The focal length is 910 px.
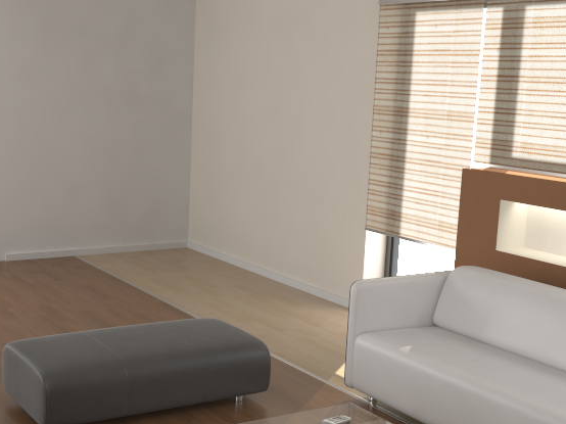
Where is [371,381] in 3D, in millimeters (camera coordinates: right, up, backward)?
(465, -900, -4852)

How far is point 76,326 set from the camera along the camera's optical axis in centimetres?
610

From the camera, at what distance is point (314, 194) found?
7.35m

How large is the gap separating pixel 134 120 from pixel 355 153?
8.53 feet

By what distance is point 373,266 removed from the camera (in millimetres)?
6939

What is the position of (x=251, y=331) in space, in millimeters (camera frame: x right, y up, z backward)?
(-216, -823, -6227)

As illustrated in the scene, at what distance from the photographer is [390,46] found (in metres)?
6.51

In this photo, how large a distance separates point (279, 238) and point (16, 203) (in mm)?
2398

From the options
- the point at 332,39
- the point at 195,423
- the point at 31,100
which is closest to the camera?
the point at 195,423

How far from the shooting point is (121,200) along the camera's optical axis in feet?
28.2

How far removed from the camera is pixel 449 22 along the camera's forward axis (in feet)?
19.8

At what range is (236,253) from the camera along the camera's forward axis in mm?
8363

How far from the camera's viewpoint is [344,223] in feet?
23.1

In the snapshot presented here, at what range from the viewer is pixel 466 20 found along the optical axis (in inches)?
233

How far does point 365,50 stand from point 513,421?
3443mm

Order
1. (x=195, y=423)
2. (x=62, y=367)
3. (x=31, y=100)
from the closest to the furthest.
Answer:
1. (x=62, y=367)
2. (x=195, y=423)
3. (x=31, y=100)

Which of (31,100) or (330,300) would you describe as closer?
(330,300)

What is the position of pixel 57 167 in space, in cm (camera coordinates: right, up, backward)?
(-207, 41, -819)

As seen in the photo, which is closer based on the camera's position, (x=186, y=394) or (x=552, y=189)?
(x=186, y=394)

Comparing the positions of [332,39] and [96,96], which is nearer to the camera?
[332,39]

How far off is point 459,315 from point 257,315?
1945mm

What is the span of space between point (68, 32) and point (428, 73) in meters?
3.50

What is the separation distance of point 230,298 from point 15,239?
227 cm
